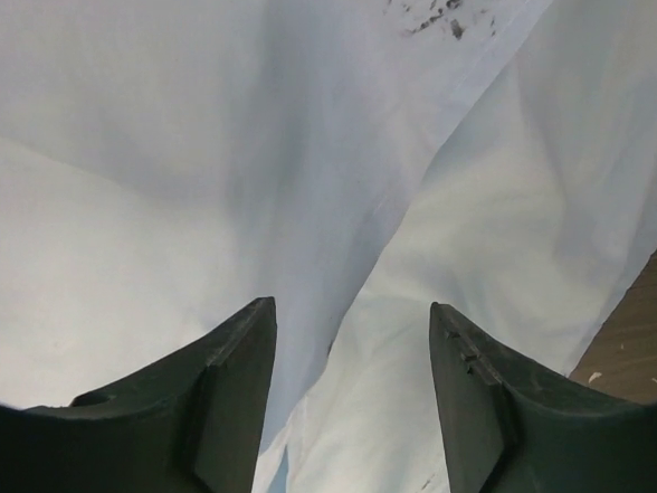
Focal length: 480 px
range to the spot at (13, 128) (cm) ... 16.8
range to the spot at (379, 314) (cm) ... 24.5
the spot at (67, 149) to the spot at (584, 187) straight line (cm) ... 23.6
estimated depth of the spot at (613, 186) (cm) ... 24.9
